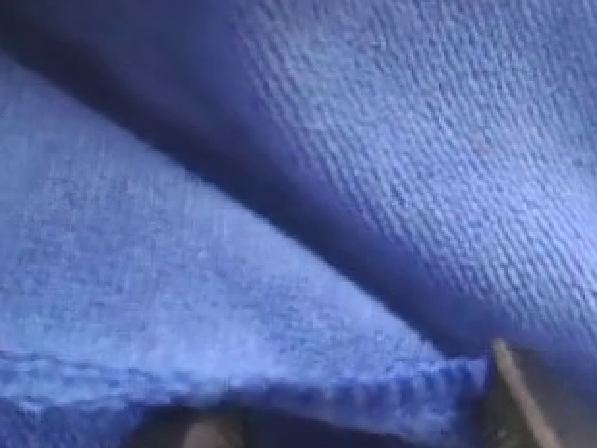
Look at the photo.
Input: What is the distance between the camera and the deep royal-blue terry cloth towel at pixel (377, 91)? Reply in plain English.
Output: From the viewpoint of this photo, the deep royal-blue terry cloth towel at pixel (377, 91) is 0.103 metres away.
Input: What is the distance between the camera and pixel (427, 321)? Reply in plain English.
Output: From the viewpoint of this photo, pixel (427, 321) is 0.110 metres away.
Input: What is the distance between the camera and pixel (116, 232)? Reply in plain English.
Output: From the viewpoint of this photo, pixel (116, 232) is 0.115 metres away.
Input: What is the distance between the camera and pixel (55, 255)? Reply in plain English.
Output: From the viewpoint of this photo, pixel (55, 255) is 0.113 metres away.
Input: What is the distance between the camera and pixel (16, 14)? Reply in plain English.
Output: From the viewpoint of this photo, pixel (16, 14) is 0.117 metres away.
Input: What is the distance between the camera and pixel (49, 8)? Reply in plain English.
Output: From the viewpoint of this photo, pixel (49, 8) is 0.116 metres away.
